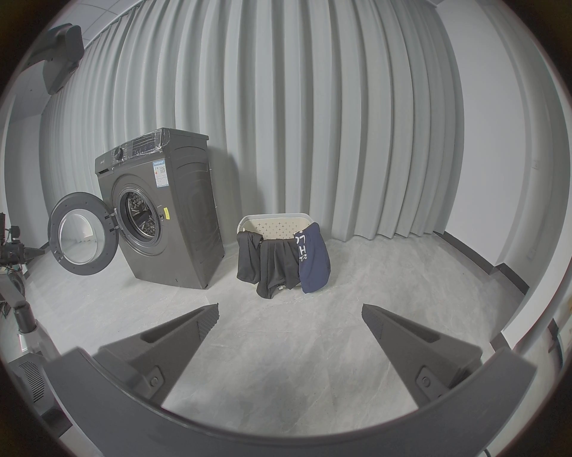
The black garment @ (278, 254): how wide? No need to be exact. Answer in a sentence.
That'd be about 7 inches.

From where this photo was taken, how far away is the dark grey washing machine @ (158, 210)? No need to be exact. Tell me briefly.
Approximately 23 inches.

